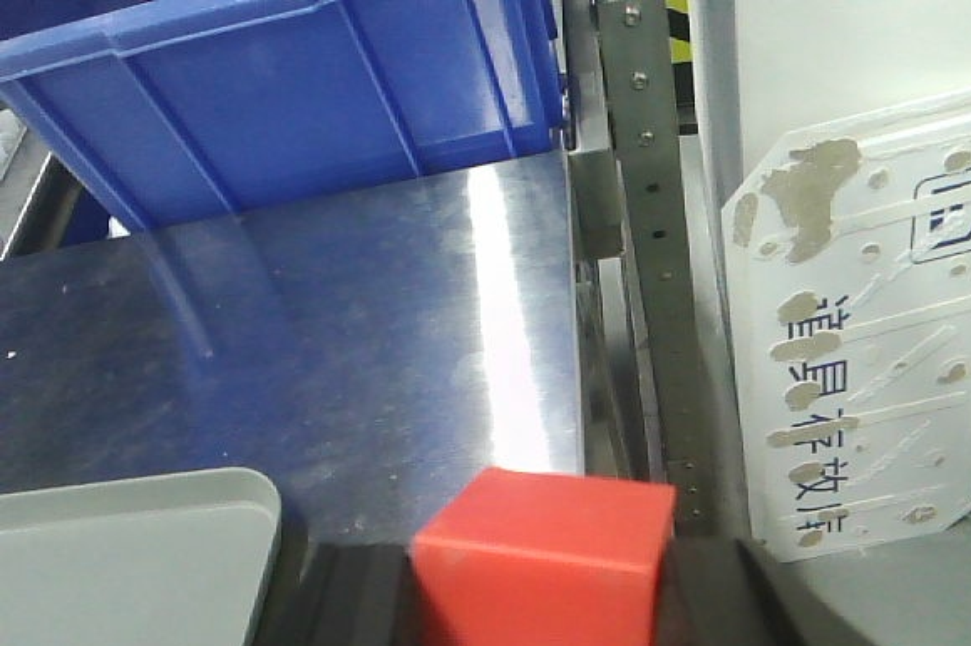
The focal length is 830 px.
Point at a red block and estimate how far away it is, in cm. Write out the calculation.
Location: (536, 628)
Edges: (422, 615), (654, 638)
Apparent span = √((654 - 422)² + (638 - 615)²) = 233 px
True span ≈ 3.1 cm
Depth = focal length · true span / apparent span = 830 · 3.1 / 233 = 11.0 cm
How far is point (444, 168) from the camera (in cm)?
55.8
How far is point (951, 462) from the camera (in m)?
1.05
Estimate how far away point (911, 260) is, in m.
0.83
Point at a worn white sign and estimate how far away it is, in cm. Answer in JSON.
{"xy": [888, 320], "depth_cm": 87.8}
